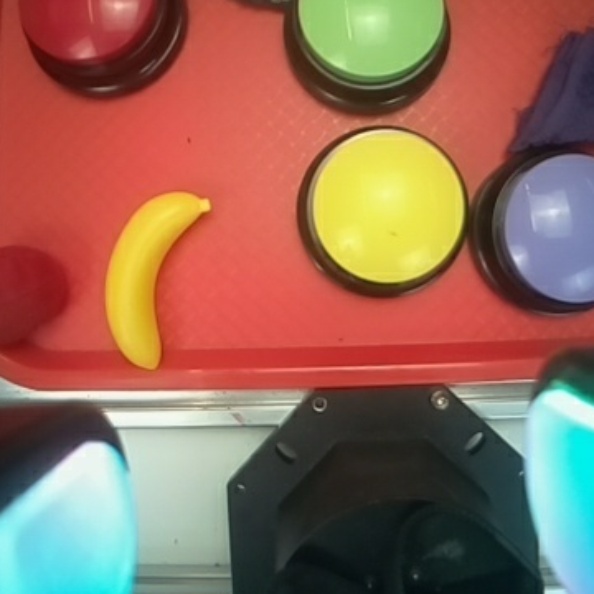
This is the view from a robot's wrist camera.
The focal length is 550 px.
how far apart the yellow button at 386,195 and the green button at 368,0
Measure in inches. About 3.6 in.
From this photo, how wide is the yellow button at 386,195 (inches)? About 2.8 in.
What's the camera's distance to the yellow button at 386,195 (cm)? About 24.6 cm.
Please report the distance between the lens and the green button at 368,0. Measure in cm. About 25.3 cm.
